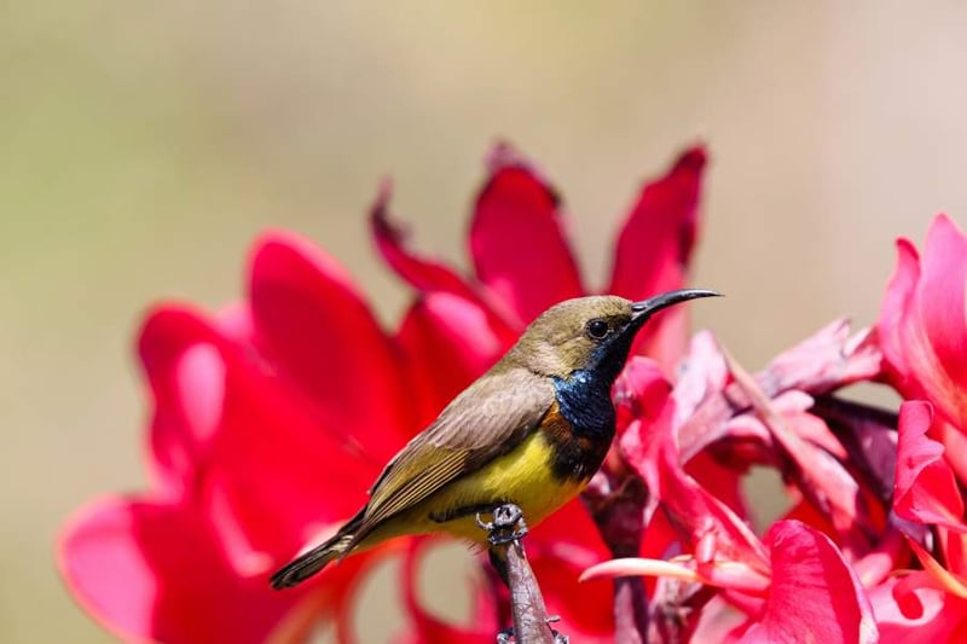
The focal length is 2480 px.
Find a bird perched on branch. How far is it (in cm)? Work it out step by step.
Pixel: (507, 434)
Endpoints: (274, 586), (695, 289)
Size in the image = √((695 − 274)² + (586 − 289)²) = 515 px
True size ≈ 10.6 cm
Depth = focal length × true size / size in the image = 2480 × 10.6 / 515 = 51.0 cm
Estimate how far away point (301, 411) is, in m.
0.551
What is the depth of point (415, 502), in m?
0.507
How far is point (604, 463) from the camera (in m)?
0.488
